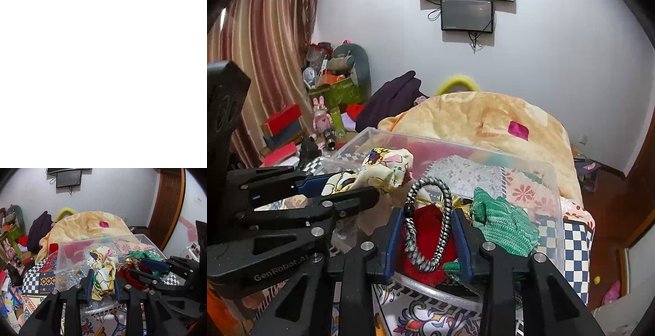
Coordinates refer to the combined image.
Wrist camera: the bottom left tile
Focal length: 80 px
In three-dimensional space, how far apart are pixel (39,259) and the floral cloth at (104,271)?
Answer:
19.0in
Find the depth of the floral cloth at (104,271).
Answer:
4.2in
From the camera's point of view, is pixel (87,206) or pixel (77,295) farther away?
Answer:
Pixel (87,206)
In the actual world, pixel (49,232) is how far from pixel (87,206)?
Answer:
38.3in
